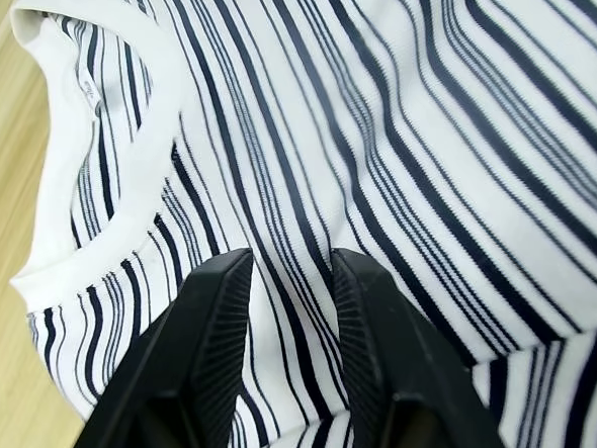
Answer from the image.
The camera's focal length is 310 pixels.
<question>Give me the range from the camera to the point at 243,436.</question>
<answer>11.0 cm</answer>
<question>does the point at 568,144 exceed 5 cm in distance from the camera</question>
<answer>yes</answer>
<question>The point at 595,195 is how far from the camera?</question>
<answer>7.8 cm</answer>
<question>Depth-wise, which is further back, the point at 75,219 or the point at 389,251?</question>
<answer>the point at 75,219</answer>
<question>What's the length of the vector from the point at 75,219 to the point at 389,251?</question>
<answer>13.9 cm</answer>
